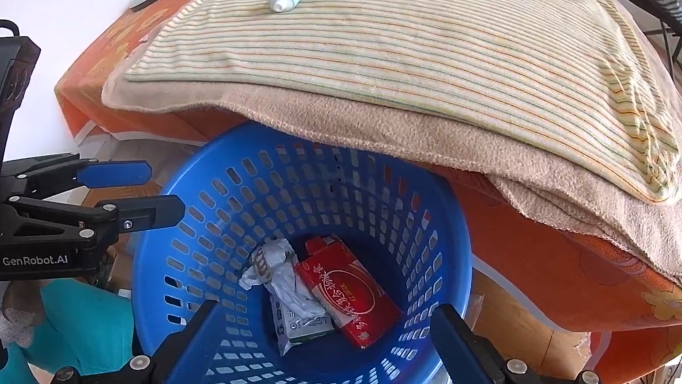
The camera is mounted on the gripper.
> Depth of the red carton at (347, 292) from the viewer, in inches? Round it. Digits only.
14
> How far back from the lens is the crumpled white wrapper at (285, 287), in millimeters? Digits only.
326
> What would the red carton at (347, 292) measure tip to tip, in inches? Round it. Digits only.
6
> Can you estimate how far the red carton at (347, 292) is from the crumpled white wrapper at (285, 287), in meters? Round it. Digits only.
0.08
